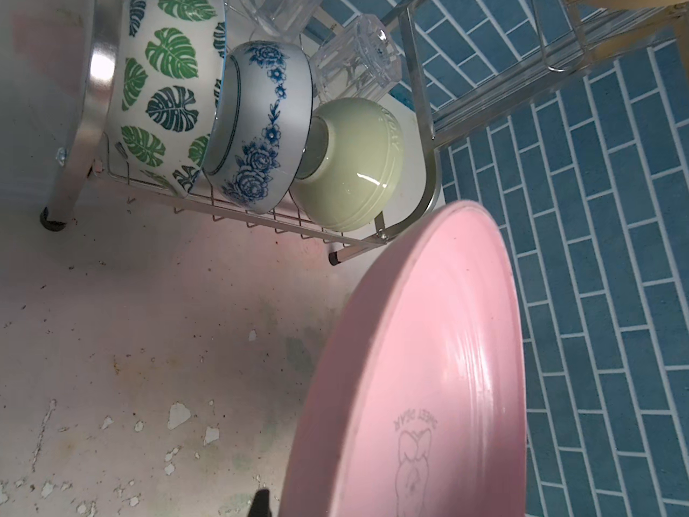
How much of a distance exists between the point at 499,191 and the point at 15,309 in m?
0.831

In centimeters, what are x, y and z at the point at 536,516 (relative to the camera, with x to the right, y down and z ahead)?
(36.6, 46.8, 72.7)

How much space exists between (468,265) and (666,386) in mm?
678

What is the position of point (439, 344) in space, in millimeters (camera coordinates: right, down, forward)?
(41, 37, 169)

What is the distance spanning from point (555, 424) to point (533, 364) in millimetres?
104

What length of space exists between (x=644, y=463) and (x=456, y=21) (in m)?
0.735

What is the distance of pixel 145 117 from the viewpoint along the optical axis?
191 mm

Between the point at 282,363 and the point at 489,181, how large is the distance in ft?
2.123

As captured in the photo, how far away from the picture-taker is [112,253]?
264 mm

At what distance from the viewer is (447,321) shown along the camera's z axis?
0.560 ft

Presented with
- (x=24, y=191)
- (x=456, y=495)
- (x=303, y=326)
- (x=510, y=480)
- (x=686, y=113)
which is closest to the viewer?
(x=456, y=495)

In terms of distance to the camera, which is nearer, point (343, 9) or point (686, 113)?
point (343, 9)

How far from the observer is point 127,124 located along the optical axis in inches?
7.65

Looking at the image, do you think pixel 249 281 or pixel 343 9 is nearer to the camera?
pixel 249 281

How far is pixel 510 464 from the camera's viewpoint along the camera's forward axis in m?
0.202

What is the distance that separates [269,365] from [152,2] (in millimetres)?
283

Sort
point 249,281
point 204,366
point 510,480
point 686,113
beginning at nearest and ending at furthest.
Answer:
point 510,480, point 204,366, point 249,281, point 686,113

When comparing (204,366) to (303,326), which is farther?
(303,326)

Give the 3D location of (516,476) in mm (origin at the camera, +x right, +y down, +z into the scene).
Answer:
(91, 110, 202)

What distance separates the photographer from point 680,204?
26.00 inches

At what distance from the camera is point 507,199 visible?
2.684 feet

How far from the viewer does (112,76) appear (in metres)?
0.167

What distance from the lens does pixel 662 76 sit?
0.693m
